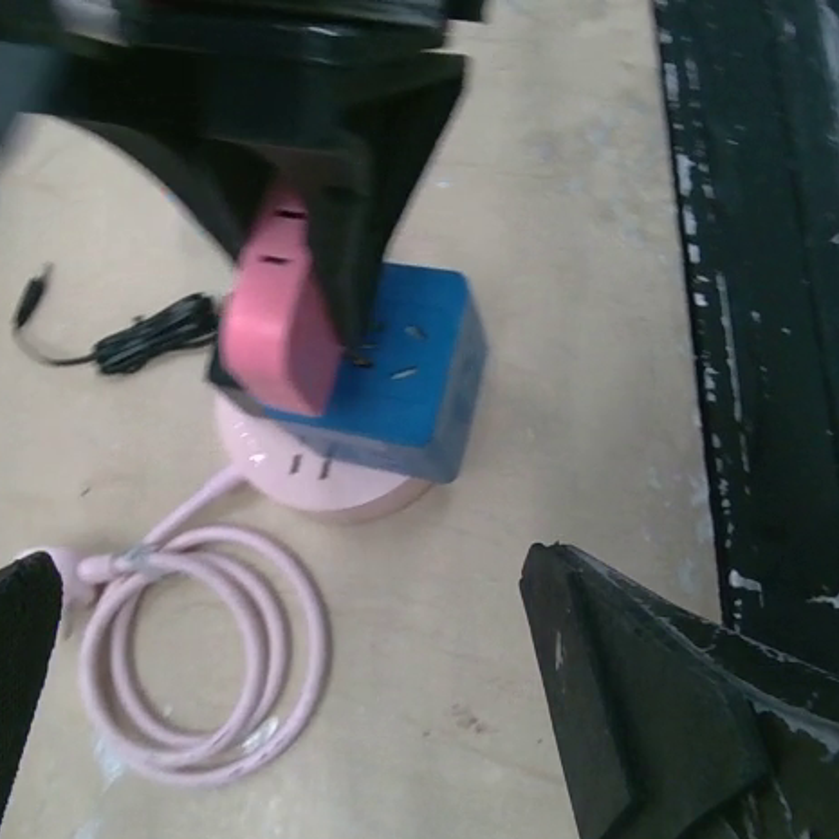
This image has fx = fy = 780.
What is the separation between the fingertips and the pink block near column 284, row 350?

6 centimetres

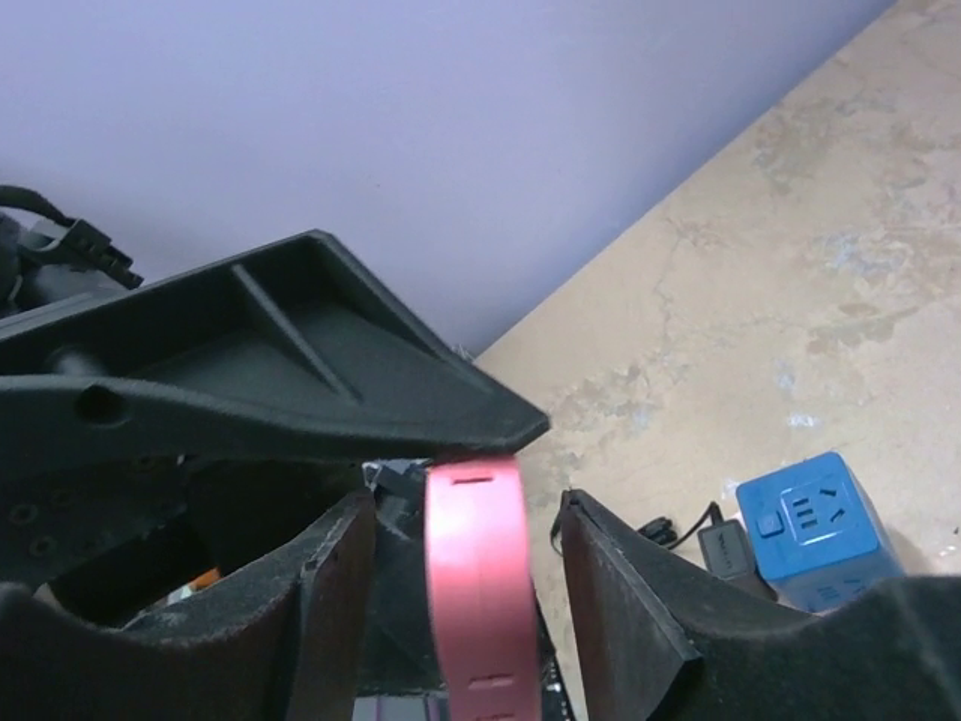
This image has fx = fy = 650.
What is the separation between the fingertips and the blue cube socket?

26 centimetres

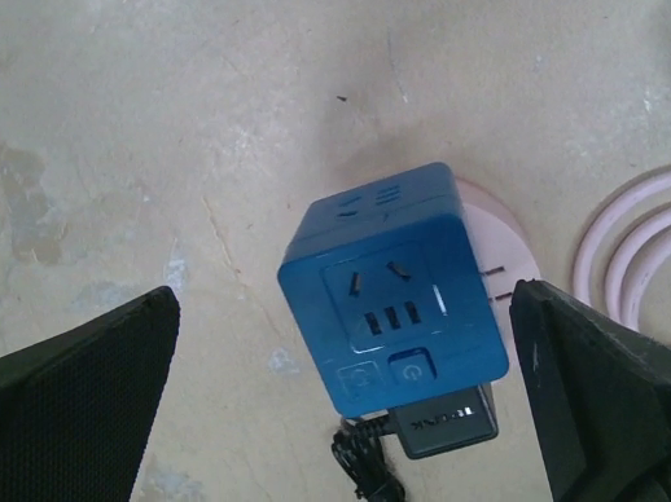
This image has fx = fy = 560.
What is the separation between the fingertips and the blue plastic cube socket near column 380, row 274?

2 centimetres

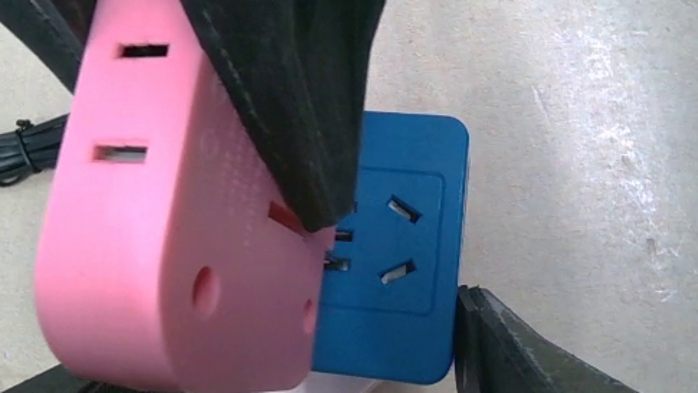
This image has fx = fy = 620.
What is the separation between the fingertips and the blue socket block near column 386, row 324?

2 centimetres

